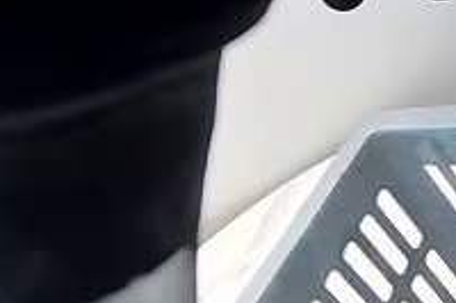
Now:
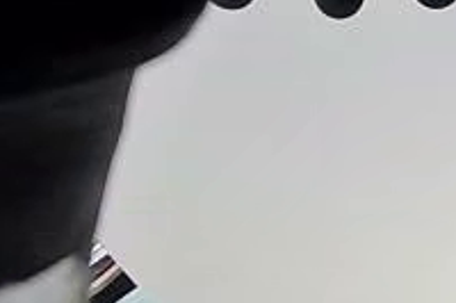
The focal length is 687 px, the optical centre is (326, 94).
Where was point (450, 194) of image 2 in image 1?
hidden
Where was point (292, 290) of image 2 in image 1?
out of view
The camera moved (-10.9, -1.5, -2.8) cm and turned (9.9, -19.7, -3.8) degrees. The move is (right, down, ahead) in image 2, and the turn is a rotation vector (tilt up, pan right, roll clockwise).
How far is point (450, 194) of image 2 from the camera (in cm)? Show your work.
In image 1: hidden, so can't triangulate
Depth ≈ 64.4 cm
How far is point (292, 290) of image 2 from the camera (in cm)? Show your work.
In image 1: out of view, so can't triangulate
Depth ≈ 72.7 cm
